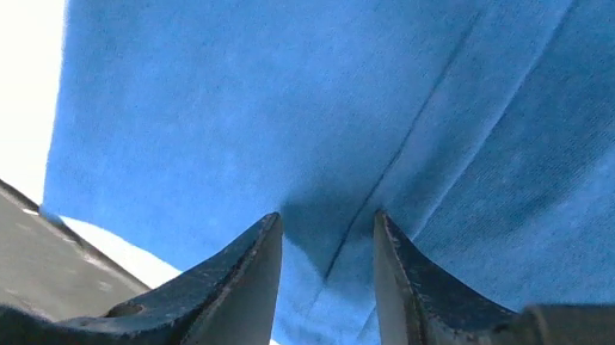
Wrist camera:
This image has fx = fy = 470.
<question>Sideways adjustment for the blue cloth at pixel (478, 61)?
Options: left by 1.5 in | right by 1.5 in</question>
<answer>right by 1.5 in</answer>
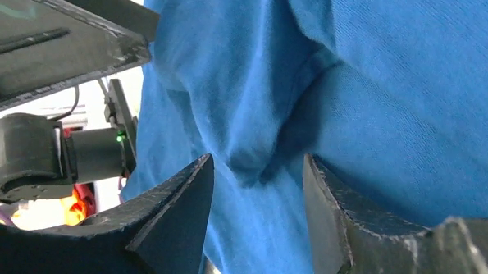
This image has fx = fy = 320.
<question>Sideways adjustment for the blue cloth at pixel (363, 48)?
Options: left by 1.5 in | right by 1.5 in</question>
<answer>right by 1.5 in</answer>
